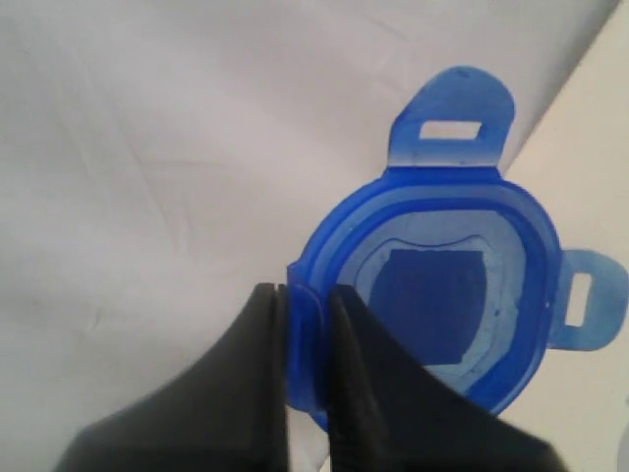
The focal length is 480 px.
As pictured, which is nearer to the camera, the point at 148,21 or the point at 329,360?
the point at 329,360

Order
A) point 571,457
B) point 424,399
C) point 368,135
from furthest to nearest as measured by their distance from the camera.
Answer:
point 368,135 > point 571,457 > point 424,399

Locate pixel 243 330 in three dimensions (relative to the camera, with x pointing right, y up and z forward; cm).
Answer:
(-1.3, -2.2, 9.0)

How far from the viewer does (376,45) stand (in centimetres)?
44.9

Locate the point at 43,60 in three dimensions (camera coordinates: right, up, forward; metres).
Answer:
(-0.197, 0.112, 0.358)

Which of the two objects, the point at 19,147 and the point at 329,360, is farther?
the point at 19,147

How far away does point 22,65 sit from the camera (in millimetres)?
353

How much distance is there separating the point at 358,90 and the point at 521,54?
0.624 ft

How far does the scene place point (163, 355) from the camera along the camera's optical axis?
41.9 centimetres

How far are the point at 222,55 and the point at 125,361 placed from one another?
10.50 inches

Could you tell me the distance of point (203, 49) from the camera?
0.40m

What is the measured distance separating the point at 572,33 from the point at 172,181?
44.6 cm

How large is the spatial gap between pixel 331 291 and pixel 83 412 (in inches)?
14.65

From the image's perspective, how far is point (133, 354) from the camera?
1.339ft

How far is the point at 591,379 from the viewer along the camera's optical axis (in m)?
0.34

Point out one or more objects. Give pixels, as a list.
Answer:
- blue lid (443, 294)

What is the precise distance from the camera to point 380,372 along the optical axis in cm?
7.7

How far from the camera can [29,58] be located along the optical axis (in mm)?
355
